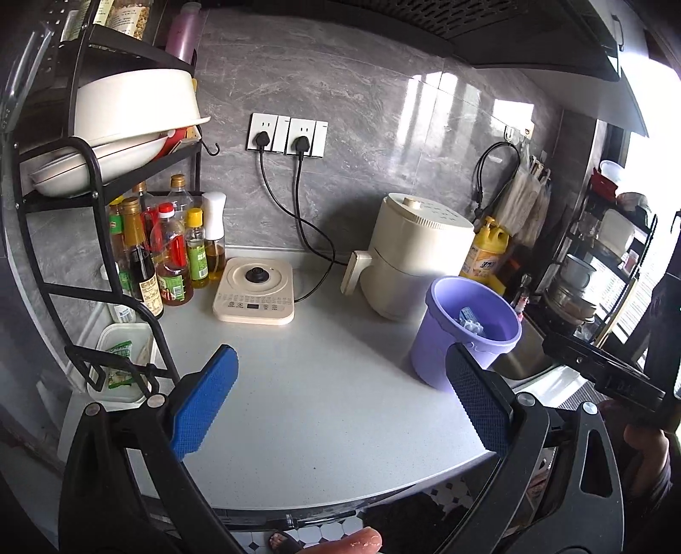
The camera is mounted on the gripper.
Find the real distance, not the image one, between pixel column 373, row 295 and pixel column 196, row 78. 663 mm.
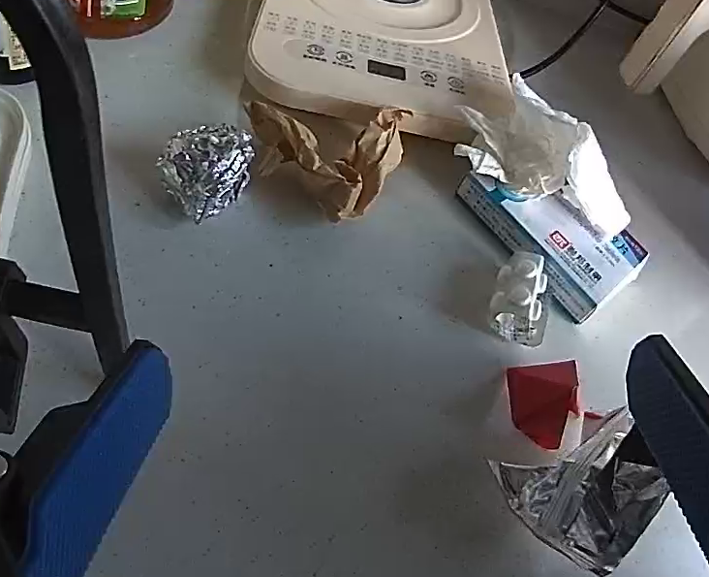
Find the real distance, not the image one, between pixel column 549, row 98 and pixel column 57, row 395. 385 mm.
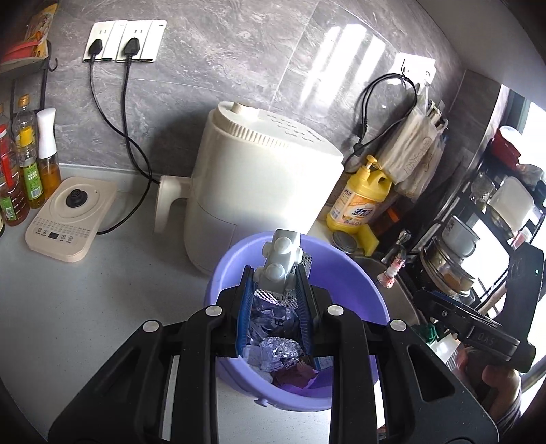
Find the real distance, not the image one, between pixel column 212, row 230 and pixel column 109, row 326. 218 mm.
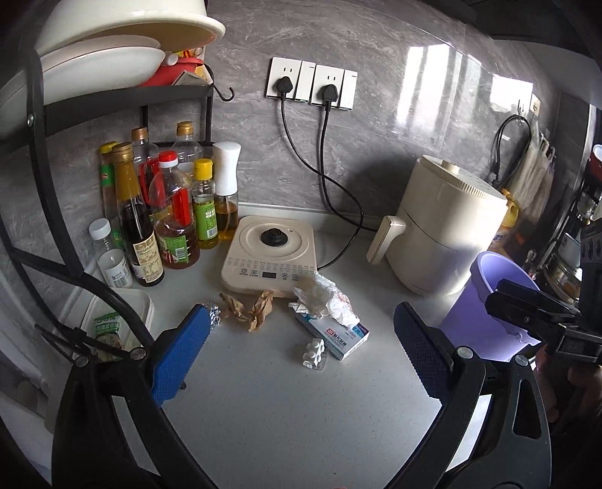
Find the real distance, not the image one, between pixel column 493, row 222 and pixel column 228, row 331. 517 mm.
